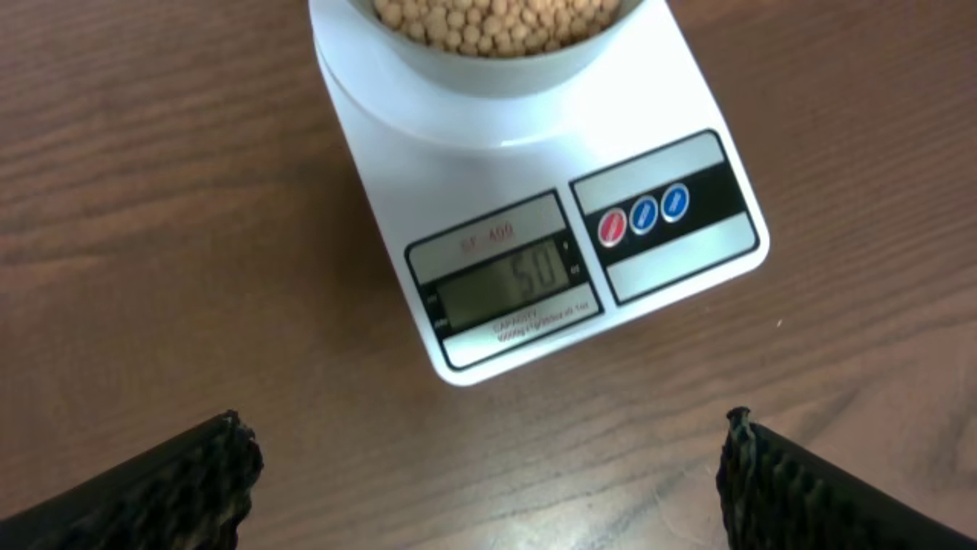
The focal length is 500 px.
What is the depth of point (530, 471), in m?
0.21
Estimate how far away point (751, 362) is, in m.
0.22
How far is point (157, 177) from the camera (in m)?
0.22
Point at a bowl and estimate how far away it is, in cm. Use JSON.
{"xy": [483, 77], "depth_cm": 16.9}
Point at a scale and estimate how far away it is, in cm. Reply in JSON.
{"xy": [565, 205], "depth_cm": 20.6}
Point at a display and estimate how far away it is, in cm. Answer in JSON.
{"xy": [524, 275], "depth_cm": 20.4}
